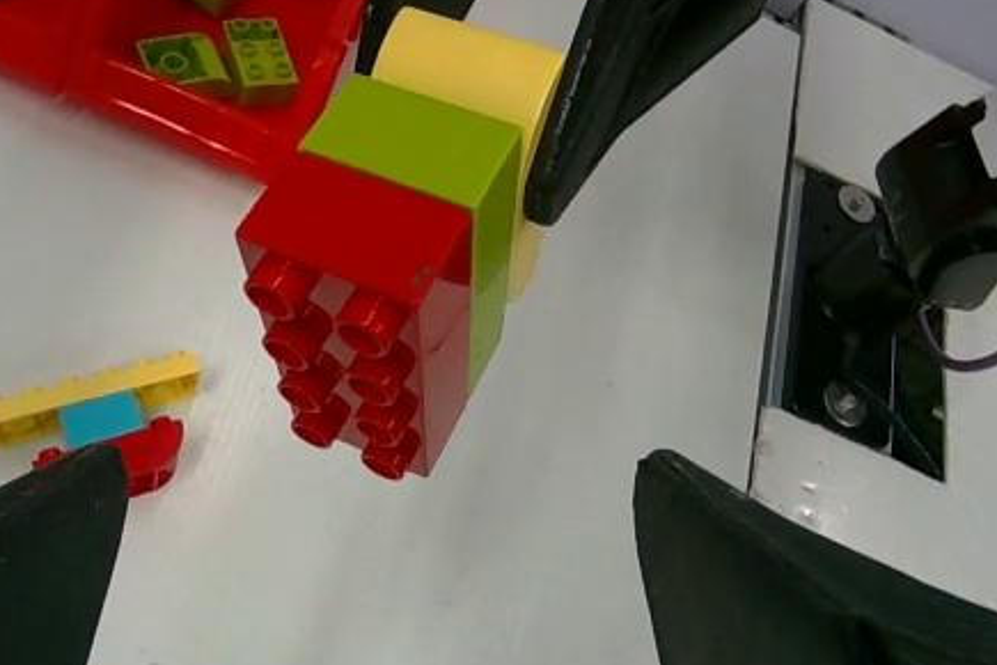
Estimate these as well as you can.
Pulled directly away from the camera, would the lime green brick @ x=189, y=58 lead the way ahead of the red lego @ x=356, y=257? yes
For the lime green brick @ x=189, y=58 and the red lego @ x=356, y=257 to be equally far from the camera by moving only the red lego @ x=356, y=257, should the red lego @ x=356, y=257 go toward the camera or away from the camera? away from the camera
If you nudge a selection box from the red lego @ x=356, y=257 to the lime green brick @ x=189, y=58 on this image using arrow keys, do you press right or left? left
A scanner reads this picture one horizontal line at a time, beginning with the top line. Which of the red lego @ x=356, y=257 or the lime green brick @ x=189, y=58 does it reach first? the lime green brick
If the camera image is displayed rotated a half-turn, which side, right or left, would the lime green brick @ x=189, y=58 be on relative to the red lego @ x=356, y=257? right
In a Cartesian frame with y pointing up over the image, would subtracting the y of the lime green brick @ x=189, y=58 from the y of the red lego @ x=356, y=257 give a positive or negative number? negative
